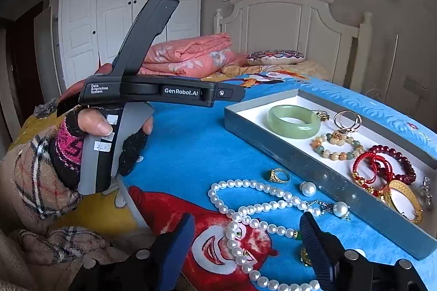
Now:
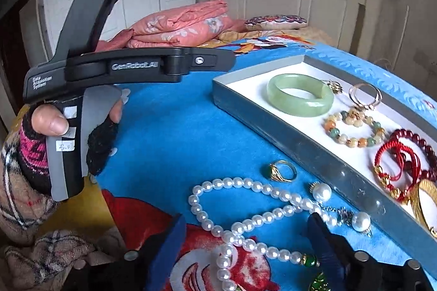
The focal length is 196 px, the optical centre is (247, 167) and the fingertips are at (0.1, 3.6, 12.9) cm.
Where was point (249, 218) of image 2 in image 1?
[252, 205]
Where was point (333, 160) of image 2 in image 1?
[319, 167]
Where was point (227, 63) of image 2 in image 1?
[239, 95]
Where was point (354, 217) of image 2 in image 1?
[334, 206]
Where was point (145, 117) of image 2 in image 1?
[166, 134]
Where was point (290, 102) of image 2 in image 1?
[285, 127]
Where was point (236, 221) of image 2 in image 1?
[242, 205]
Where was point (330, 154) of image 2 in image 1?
[318, 163]
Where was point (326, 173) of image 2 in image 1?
[313, 177]
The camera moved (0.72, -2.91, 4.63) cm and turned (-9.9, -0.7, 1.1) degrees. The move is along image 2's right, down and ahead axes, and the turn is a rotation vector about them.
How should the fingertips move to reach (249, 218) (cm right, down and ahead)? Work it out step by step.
Match in image 1: (252, 205)
Lens distortion: small
Without the rotation = (252, 205) rotated by (9.9, 0.7, -1.1) degrees = (255, 171)
Shift in y = 171 - 218 = -47 px
Pixels from centre = 171 - 167 = 4 px
Depth = (focal length × move down - pixels from centre × move ahead) / shift = (196 × (-2.91) - 4 × 4.63) / (-47) = (-570.36 - 18.52) / (-47) = -588.88 / (-47) = 12.5 cm
Right of the camera = (x - centre x) × depth / focal length = (249 - 247) × 12.5 / 196 = 0.1 cm
Down from the camera = (y - centre y) × depth / focal length = (218 - 167) × 12.5 / 196 = 3.3 cm
From the fingertips = (right, down, depth) - fingertips = (0.1, 3.3, 12.5) - (0.1, 3.6, 12.9) = (0.0, -0.3, -0.4) cm
If I closed now, would that point be between the fingertips? yes
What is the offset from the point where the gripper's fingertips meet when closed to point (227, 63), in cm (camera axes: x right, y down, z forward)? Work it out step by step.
Match in image 1: (239, 95)
Lens distortion: too large to triangulate
Estimated depth ≈ 13.8 cm
Right of the camera ≈ -1.6 cm
Down from the camera ≈ -8.2 cm
From the fingertips = (right, down, depth) - fingertips = (-1.6, -8.2, 13.8) - (0.1, 3.6, 12.9) = (-1.7, -11.8, 0.9) cm
If I closed now, would that point be between the fingertips? no
